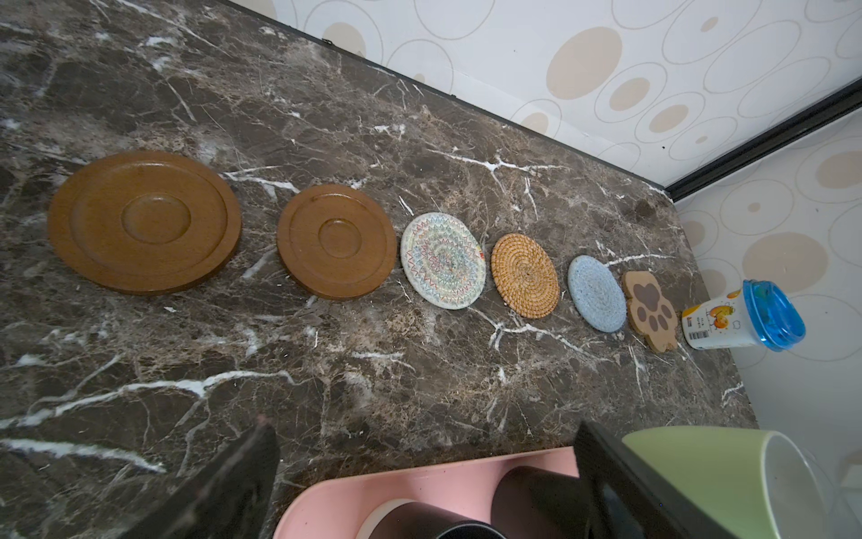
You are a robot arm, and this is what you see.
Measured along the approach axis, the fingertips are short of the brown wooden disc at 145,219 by 158 millimeters.
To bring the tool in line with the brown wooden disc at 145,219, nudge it left.
